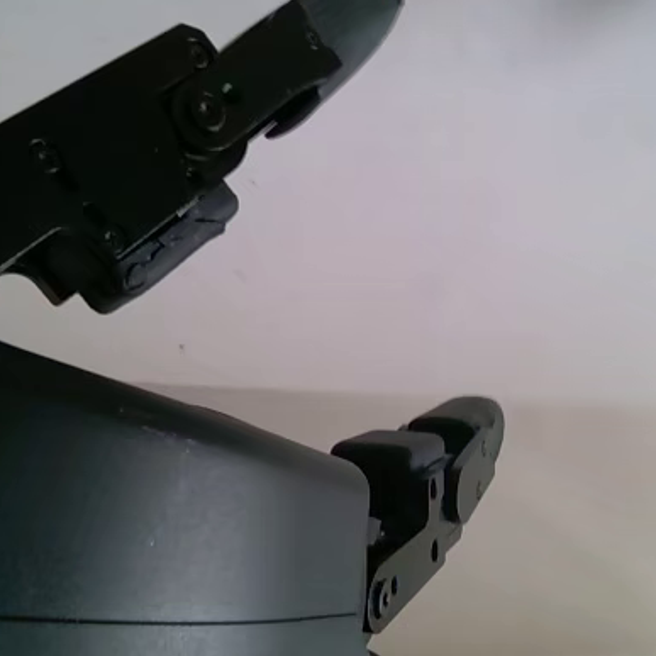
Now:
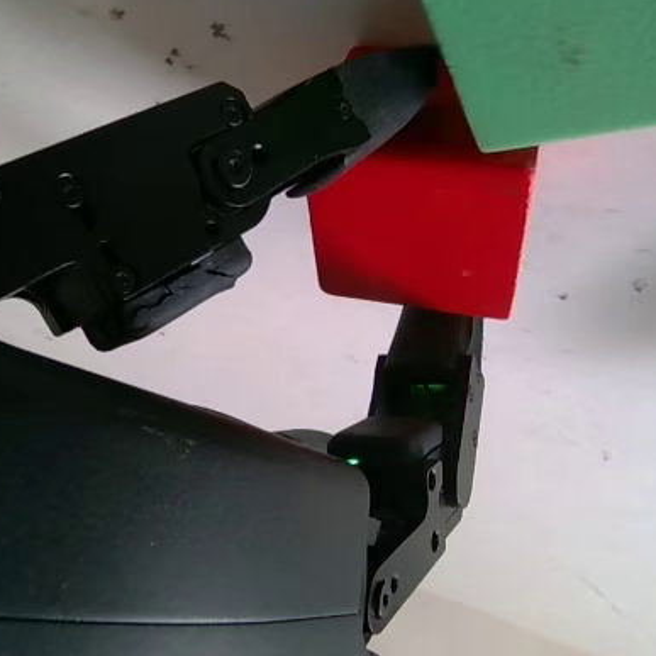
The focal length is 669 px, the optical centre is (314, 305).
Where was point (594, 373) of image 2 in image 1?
[604, 31]
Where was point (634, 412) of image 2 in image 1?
[649, 58]
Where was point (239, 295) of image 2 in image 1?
hidden
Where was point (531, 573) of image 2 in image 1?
[630, 308]
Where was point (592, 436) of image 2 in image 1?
[625, 104]
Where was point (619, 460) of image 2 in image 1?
out of view
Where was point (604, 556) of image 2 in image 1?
out of view
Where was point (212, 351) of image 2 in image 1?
[299, 173]
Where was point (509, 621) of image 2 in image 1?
[630, 384]
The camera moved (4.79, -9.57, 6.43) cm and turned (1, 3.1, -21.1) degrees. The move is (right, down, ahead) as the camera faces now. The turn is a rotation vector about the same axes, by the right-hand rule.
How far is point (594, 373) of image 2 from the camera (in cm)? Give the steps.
Match in image 1: (604, 31)
Lens distortion: small
Corrected for the turn = (604, 31) rotated by (-1, -3.1, 21.1) degrees = (635, 163)
Disparity in y = 163 − 373 = -210 px
Pixels from centre = 163 − 305 = -142 px
Depth = (focal length × move down − pixels from centre × move ahead) ÷ disparity = (669 × (-9.57) − (-142) × 6.43) ÷ (-210) = (-6402.33 − (-913.06)) ÷ (-210) = -5489.27 ÷ (-210) = 26.1 cm
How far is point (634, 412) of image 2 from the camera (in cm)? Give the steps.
Match in image 1: (649, 58)
Lens distortion: small
Corrected for the turn = (649, 58) rotated by (-1, -3.1, 21.1) degrees = (666, 203)
Disparity in y = 203 − 412 = -209 px
Pixels from centre = 203 − 305 = -102 px
Depth = (focal length × move down − pixels from centre × move ahead) ÷ disparity = (669 × (-9.57) − (-102) × 6.43) ÷ (-209) = (-6402.33 − (-655.86)) ÷ (-209) = -5746.47 ÷ (-209) = 27.5 cm
